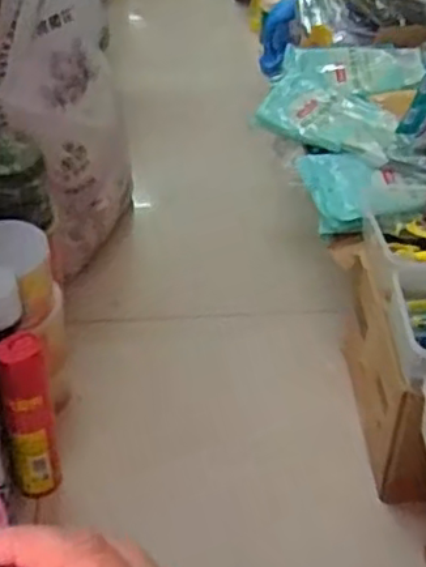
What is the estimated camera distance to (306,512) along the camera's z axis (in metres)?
1.258

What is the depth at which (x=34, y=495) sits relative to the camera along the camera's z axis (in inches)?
47.92

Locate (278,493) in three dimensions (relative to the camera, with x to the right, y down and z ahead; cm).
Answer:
(10.1, 30.5, 127.5)

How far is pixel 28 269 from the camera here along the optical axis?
1.183 metres

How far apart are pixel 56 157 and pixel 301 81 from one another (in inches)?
18.66

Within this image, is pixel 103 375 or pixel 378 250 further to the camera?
pixel 103 375

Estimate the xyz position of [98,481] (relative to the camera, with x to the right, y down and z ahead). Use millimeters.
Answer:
(-168, 289, 1312)

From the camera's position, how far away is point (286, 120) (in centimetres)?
145.5

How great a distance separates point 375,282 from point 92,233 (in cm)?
53.1

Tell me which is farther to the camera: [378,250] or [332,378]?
[332,378]

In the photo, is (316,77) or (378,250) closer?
(378,250)

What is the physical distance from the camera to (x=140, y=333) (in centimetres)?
138.0

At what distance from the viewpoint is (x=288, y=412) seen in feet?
4.309

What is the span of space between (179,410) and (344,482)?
27.6cm

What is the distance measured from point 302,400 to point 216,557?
0.835ft

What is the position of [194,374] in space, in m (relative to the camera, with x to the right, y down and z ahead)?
(-0.028, 0.140, 1.349)

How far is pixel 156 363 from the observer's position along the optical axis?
1.360 m

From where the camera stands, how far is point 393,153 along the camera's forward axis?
1.345m

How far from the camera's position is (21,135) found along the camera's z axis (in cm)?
129.0

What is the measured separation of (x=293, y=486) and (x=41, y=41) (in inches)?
32.12

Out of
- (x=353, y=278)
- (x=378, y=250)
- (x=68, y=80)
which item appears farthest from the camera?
(x=68, y=80)

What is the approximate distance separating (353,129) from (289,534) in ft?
2.117

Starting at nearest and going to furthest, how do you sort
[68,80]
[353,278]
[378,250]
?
[378,250]
[353,278]
[68,80]
